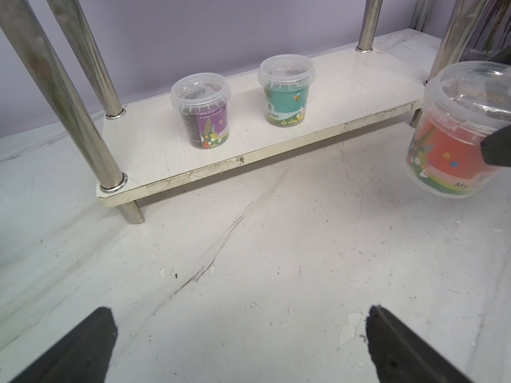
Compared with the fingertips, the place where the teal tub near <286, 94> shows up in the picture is higher.
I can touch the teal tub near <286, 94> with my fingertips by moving 5.1 centimetres right, 3.2 centimetres up and 25.1 centimetres forward.
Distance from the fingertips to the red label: 16.4 centimetres.
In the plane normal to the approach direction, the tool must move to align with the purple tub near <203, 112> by 4.4 centimetres left and 1.8 centimetres up.
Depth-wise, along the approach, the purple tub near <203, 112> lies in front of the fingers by 22.1 centimetres.
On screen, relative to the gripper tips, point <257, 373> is lower.
